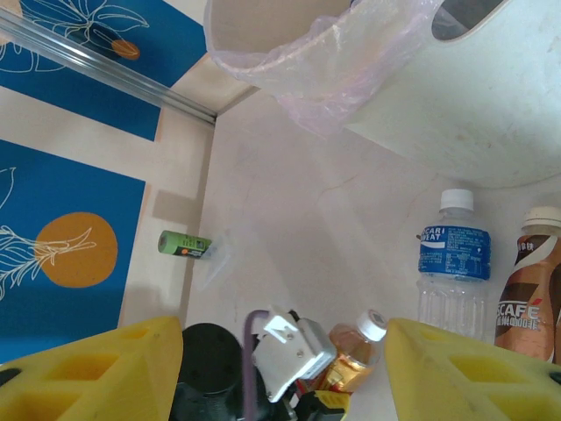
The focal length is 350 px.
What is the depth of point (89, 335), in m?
0.720
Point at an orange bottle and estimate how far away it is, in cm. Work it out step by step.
Position in the image: (357, 342)
Edges: (345, 391), (361, 315)
Apparent size = √((361 - 345)² + (391 - 315)²) = 78 px
Physical size ≈ 8.2 cm
Distance from the camera = focal length × physical size / apparent size = 350 × 8.2 / 78 = 36.8 cm
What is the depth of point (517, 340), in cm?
26.8
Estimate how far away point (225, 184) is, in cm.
80.5
